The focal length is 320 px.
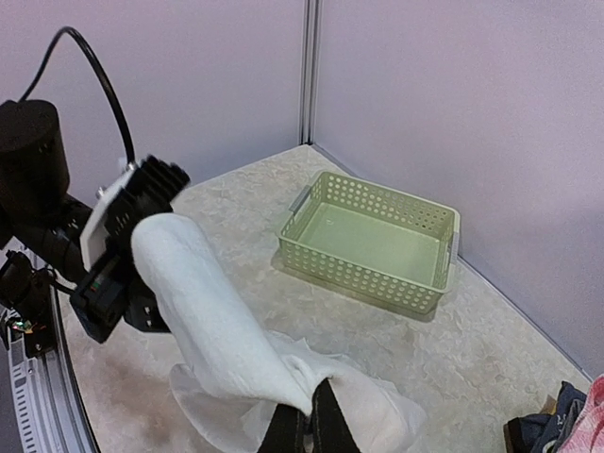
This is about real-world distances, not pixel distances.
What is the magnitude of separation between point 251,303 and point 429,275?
32.5cm

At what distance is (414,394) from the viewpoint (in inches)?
15.98

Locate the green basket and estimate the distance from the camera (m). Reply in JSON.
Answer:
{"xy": [359, 274], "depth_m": 0.497}

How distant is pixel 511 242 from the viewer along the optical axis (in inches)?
19.61

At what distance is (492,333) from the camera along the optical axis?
1.557 feet

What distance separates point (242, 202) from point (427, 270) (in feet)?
1.333

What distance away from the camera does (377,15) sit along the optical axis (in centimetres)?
53.9

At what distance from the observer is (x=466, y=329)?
48.2 centimetres

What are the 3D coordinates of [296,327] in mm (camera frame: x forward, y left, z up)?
(487, 11, -159)

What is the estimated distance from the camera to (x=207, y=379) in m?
0.087

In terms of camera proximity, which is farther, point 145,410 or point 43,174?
point 145,410

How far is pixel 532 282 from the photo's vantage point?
0.479 m

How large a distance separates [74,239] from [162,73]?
1.673 feet

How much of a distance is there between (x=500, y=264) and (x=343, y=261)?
0.319m

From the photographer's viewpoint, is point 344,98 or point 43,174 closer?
point 43,174

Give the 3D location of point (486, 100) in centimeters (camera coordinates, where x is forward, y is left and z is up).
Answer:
(44.1, -29.8, 20.3)

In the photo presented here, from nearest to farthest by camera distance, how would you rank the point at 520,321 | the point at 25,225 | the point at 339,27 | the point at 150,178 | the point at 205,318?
the point at 205,318, the point at 150,178, the point at 25,225, the point at 520,321, the point at 339,27

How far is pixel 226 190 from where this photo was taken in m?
0.720
